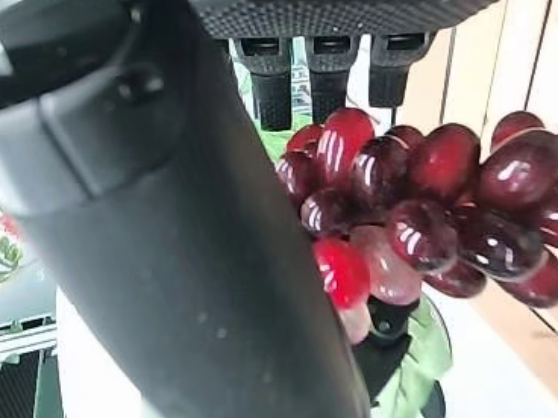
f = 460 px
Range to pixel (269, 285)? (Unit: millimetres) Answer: 67 millimetres
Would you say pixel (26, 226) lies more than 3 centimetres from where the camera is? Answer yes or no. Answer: Yes
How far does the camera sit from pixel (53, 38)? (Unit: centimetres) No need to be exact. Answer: 5 centimetres
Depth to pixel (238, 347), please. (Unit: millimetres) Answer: 68 millimetres
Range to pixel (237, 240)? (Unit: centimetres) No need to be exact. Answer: 6 centimetres
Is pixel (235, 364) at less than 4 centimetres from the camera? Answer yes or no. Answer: No
